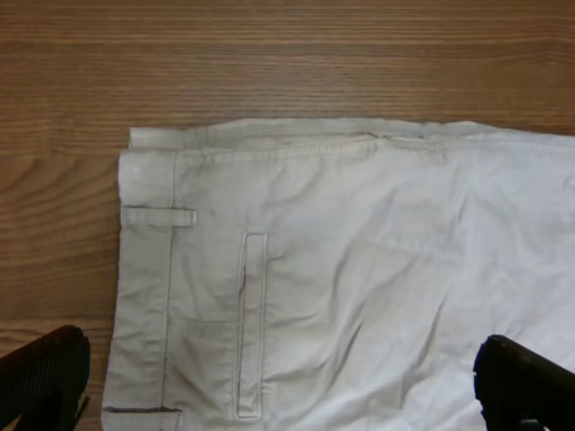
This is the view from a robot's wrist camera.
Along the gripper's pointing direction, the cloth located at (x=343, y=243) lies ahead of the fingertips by 22.2 centimeters.
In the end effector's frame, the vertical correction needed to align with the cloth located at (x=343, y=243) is 10.7 centimeters down.
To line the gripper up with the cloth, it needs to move 4.8 centimeters to the right.
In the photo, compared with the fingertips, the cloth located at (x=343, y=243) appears higher.
